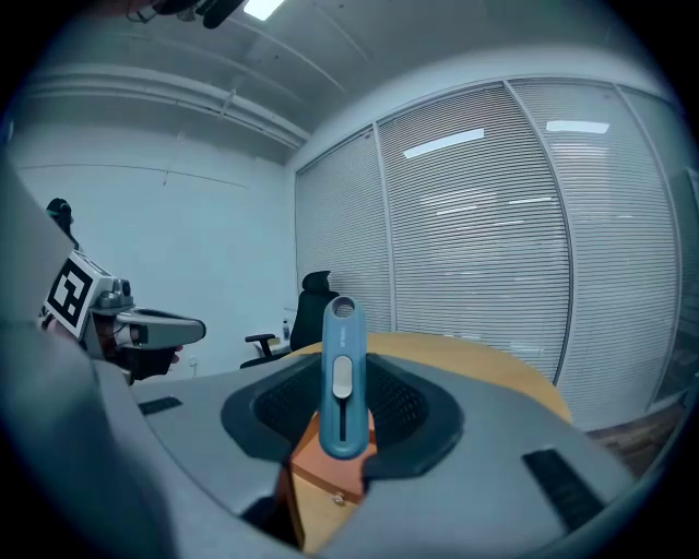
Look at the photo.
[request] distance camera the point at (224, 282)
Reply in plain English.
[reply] 1.44 m.
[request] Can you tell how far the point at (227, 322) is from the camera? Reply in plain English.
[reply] That's 1.44 m.
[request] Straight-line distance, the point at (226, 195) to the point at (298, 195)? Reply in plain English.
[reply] About 0.81 m, straight-line.
